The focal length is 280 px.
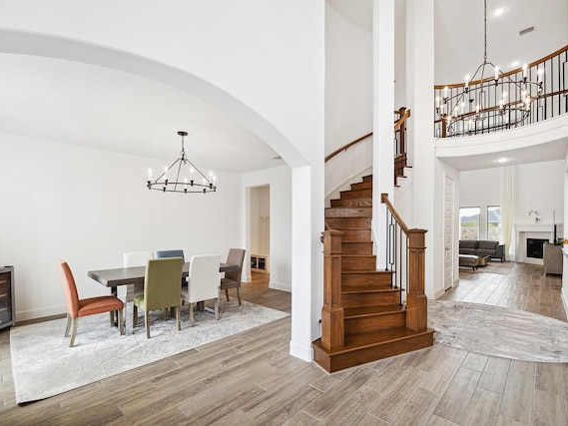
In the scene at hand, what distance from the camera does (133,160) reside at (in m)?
5.31

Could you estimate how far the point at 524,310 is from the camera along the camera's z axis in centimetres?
429

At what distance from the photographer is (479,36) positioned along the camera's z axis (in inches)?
246

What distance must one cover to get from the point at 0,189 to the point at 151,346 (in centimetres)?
324

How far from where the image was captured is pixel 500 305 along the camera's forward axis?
15.0ft

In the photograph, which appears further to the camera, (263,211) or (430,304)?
(263,211)

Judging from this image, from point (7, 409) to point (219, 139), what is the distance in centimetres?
358

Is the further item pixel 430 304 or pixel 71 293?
pixel 430 304

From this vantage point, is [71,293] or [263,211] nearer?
[71,293]

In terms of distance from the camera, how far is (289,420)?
76.9 inches

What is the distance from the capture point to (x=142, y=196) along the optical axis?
17.8 ft

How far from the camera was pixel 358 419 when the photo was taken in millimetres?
1944

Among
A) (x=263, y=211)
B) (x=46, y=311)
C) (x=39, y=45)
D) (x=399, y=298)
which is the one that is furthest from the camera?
(x=263, y=211)

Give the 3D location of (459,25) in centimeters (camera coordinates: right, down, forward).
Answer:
(369, -395, 598)

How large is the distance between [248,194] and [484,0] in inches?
238

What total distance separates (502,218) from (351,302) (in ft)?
31.1

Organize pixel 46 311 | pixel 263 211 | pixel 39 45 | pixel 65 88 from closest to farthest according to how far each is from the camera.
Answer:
pixel 39 45, pixel 65 88, pixel 46 311, pixel 263 211

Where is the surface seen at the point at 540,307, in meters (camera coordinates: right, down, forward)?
(3.99, 1.48, 4.42)

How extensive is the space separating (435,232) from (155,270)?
14.6 ft

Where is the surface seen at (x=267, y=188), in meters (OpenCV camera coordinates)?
(-0.52, -0.76, 8.72)

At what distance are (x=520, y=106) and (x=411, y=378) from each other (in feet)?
14.2

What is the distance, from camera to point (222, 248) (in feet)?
22.1

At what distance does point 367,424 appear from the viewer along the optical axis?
6.22ft
